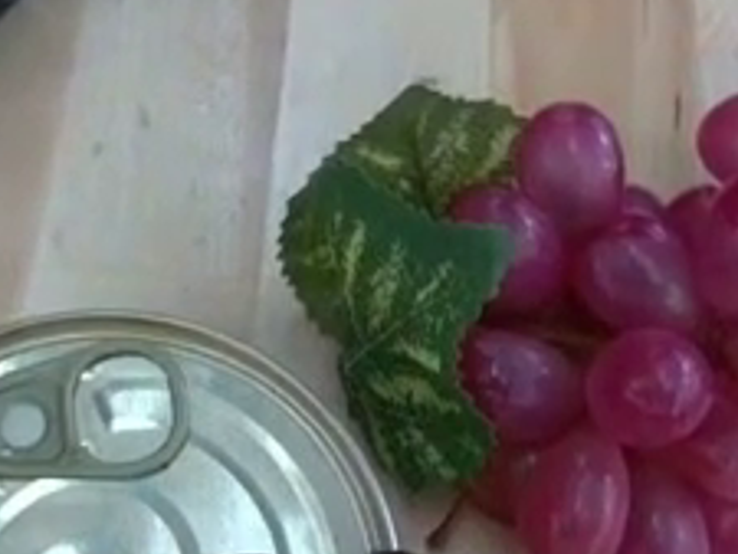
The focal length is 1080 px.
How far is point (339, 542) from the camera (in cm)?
14.8
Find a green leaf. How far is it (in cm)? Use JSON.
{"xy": [431, 145], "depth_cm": 17.0}
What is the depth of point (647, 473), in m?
0.163
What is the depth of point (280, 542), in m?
0.149
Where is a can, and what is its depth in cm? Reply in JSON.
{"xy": [96, 457], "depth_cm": 15.6}
